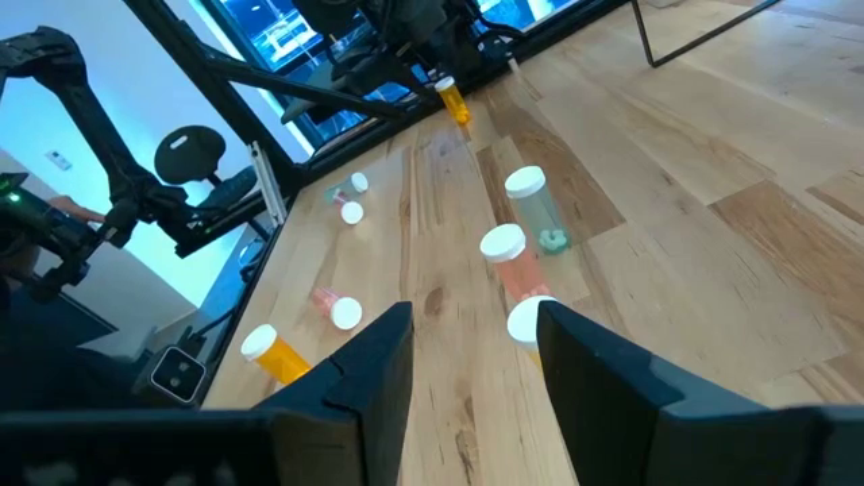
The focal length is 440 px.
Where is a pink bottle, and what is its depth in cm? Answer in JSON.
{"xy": [505, 250], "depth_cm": 24.0}
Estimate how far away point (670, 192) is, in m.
0.30
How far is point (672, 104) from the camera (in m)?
0.38
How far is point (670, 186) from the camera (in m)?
0.30
